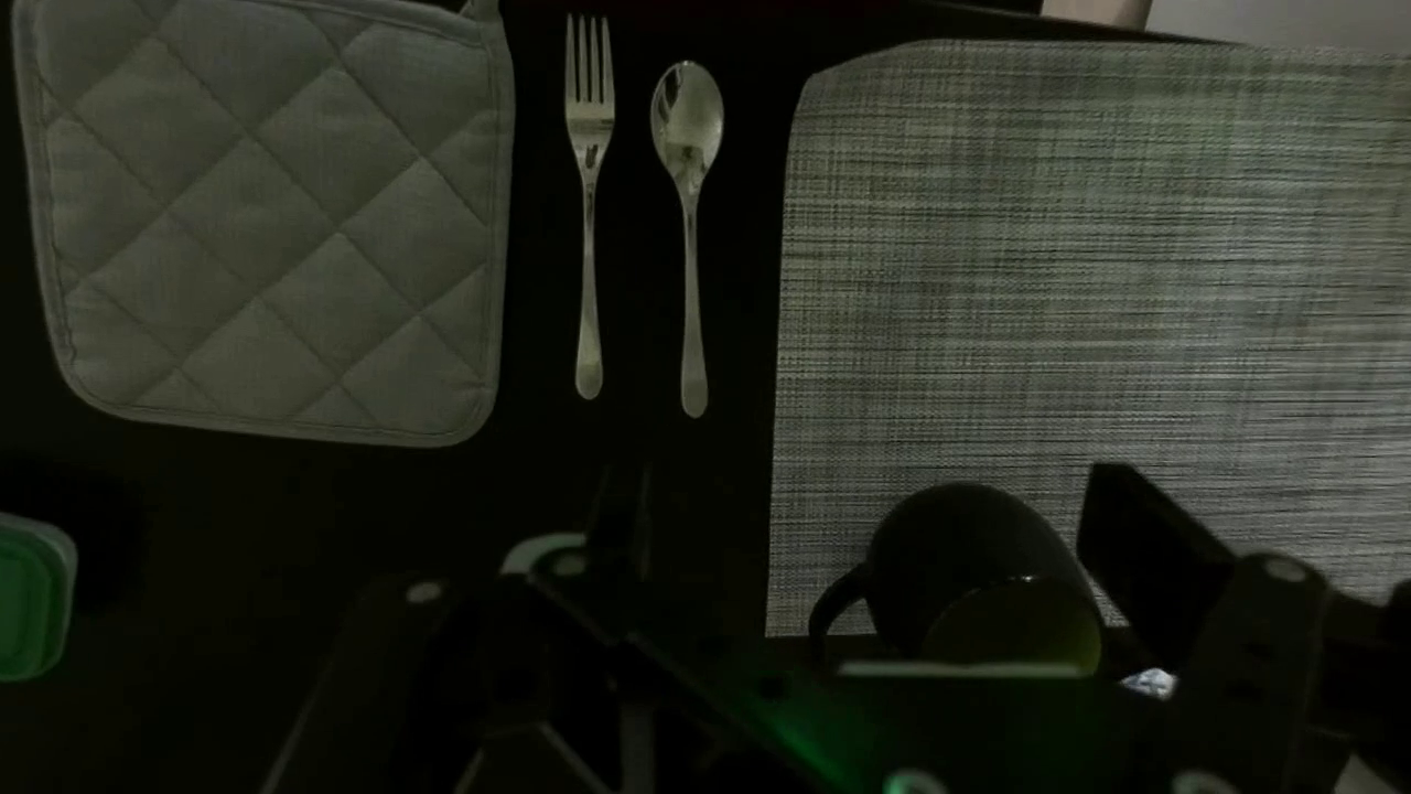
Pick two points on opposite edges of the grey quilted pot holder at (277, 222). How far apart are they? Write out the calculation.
Physical span ≈ 21.4 cm
Edge pixels: (32, 223), (506, 223)
Apparent span = 506 - 32 = 474 px
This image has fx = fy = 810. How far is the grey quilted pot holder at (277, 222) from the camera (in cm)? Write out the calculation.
Distance from the camera = focal length · physical span / apparent span = 810 · 21.4 / 474 = 36.6 cm
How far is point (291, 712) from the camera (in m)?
0.479
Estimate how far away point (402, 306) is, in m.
0.394
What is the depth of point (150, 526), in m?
0.429
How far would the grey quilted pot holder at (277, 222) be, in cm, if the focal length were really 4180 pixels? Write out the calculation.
Distance from the camera = focal length · physical span / apparent span = 4180 · 21.4 / 474 = 188.7 cm
